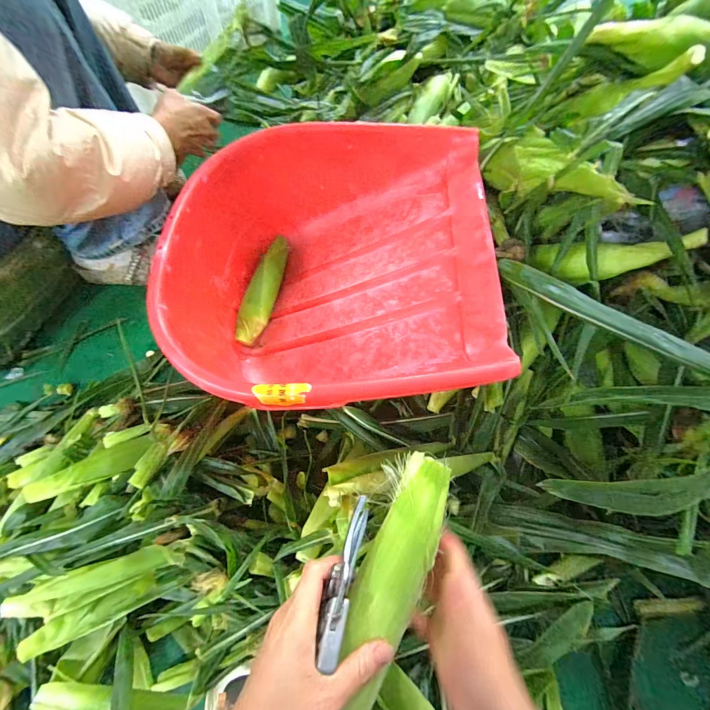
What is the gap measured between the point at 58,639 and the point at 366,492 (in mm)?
403

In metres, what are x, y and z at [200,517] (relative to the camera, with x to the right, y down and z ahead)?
(-0.201, 0.211, 0.423)

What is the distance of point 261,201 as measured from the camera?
596 millimetres

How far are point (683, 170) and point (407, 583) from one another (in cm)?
52.1

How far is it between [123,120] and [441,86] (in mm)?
622

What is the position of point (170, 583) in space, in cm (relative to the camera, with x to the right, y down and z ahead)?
(-23.7, 29.2, 41.6)

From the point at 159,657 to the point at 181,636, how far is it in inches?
1.43

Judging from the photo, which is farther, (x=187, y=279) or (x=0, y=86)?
(x=187, y=279)

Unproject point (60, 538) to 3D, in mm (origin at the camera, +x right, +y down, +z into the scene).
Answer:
(-371, 231, 409)

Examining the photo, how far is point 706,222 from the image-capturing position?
1.250 feet

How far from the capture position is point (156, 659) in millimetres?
436

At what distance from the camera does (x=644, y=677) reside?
44.5 cm

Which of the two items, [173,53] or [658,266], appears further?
[173,53]

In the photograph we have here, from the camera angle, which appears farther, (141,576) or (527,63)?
(527,63)

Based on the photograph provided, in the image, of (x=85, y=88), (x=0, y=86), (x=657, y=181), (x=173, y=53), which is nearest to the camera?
(x=0, y=86)

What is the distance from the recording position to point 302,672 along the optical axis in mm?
229

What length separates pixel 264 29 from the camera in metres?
0.698

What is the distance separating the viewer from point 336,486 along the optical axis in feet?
1.423

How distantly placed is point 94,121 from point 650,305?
747 mm

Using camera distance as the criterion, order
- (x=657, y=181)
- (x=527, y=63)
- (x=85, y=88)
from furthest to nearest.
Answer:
(x=527, y=63), (x=85, y=88), (x=657, y=181)

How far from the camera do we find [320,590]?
26.3cm

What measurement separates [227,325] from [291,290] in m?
0.140

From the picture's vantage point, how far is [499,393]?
455 mm
